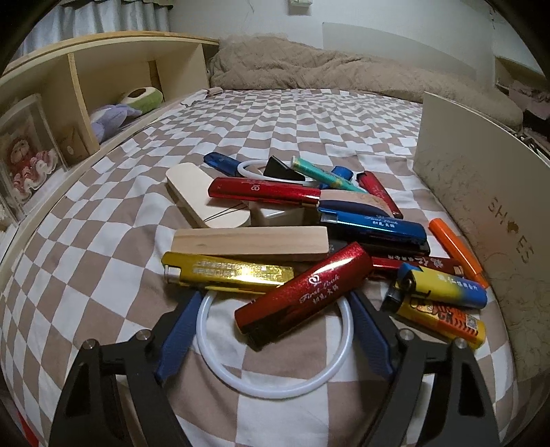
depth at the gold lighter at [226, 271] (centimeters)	10.8
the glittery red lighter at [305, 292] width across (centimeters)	2.1
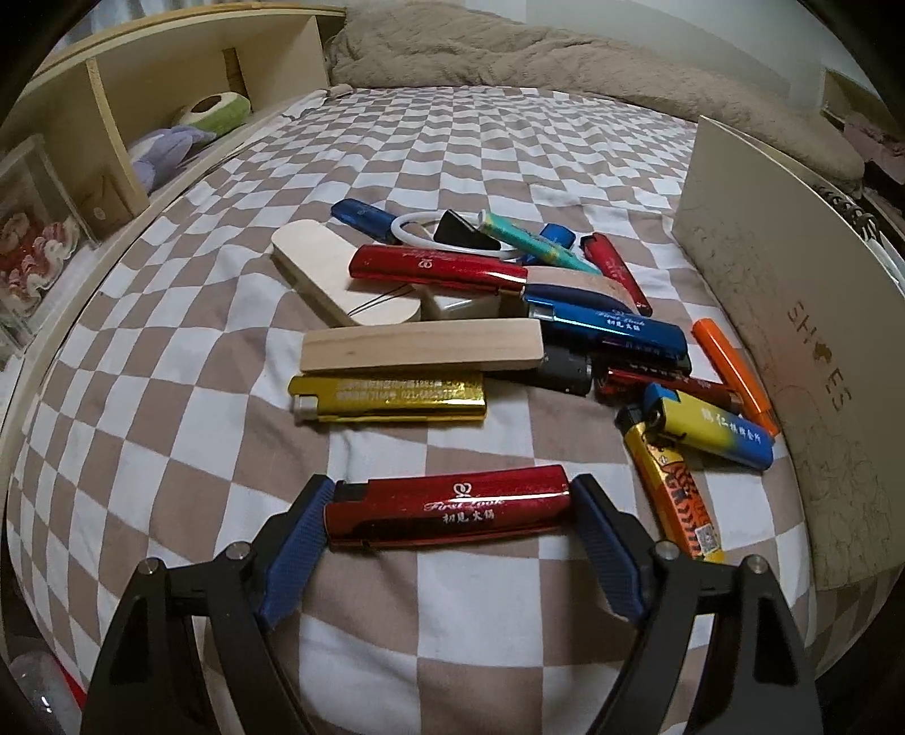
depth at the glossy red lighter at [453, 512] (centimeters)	10.3
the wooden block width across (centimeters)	2.0
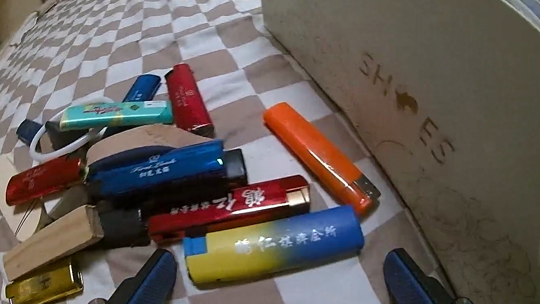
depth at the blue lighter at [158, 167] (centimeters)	11.2
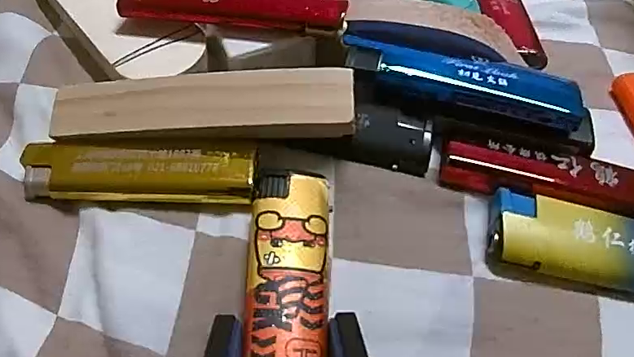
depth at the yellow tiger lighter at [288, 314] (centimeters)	11.6
